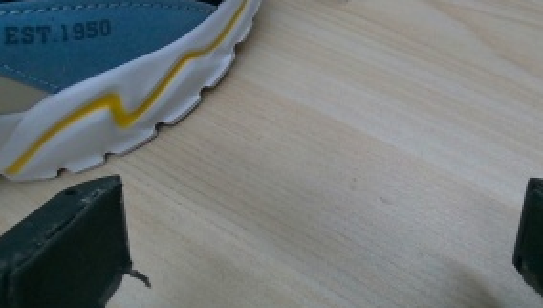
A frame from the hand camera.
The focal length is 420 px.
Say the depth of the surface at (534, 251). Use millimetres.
About 80mm.
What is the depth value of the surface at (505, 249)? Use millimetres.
About 109mm.
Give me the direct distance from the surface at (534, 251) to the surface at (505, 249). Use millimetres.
About 31mm.
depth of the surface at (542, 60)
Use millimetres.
About 143mm.
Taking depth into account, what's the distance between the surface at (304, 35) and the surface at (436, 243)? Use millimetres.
About 90mm.
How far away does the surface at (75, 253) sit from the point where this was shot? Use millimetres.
About 68mm.
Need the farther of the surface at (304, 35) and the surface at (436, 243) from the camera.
The surface at (304, 35).
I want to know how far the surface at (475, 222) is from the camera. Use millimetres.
About 113mm.
